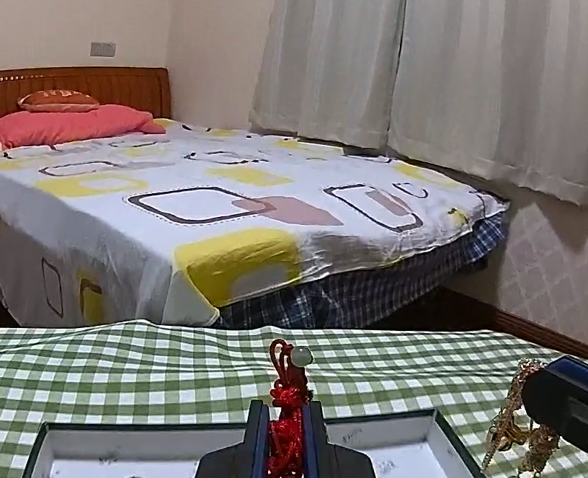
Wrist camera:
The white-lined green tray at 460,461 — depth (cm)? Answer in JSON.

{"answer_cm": 30}

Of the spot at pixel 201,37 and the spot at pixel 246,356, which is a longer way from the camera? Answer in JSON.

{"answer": "spot at pixel 201,37"}

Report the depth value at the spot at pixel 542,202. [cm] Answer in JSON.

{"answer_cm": 151}

